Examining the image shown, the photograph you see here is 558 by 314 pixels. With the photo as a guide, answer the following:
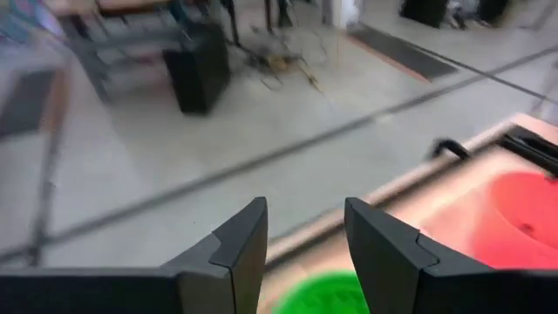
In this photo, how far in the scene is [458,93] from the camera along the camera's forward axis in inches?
97.61

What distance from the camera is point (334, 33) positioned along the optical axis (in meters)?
3.691

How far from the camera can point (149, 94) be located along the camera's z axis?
2.725m

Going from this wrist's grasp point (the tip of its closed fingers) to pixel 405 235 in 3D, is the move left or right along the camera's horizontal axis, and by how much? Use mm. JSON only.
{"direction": "right", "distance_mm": 22}

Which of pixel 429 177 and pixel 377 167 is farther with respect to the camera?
pixel 377 167

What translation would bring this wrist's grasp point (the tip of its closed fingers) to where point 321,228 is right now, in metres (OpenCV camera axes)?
(0.060, 0.102, 0.391)

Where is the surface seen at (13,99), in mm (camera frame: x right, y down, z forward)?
(-2622, -585, 2736)

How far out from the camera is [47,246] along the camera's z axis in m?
1.501

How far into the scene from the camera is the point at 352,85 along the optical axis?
2686 millimetres

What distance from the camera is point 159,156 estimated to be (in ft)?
6.689

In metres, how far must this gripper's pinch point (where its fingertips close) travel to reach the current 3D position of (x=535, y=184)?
0.511

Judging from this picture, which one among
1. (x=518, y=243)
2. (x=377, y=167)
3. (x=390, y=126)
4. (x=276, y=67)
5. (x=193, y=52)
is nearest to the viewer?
(x=518, y=243)

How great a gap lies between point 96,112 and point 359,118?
232.0cm

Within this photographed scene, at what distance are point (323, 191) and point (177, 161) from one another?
1038 mm

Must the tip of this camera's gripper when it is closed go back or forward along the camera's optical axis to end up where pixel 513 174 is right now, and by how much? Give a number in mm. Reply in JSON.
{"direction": "forward", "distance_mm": 332}

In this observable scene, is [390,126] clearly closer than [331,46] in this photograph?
Yes

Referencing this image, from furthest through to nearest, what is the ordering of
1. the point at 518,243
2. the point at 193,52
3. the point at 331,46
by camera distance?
the point at 331,46, the point at 193,52, the point at 518,243

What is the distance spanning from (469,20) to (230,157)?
12.590ft

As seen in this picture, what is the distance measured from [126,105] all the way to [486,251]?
2863 mm

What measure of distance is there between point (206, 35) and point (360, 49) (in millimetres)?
1908

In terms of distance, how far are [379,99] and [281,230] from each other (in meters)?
1.573

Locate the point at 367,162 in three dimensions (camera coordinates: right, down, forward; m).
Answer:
(0.573, 0.020, 1.882)

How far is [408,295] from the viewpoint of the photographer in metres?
0.063

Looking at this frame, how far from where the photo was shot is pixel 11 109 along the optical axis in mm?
2610

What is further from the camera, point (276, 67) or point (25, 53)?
point (25, 53)

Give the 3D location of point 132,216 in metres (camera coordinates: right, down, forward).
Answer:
(-0.870, 0.332, 1.634)

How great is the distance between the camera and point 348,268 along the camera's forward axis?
456 mm
